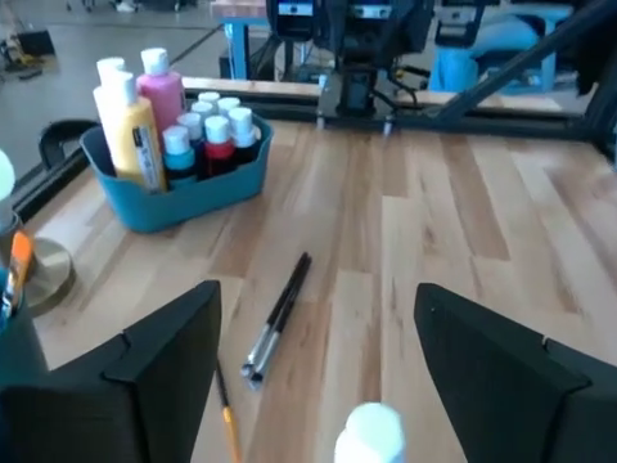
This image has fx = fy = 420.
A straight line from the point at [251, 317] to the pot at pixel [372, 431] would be twenty centimetres long.
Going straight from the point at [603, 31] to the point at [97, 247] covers seventy-two centimetres.
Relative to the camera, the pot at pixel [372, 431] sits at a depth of nineteen centimetres.
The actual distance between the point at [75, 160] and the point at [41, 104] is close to two hundred ninety-four centimetres.
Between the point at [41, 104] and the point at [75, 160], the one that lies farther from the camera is the point at [41, 104].
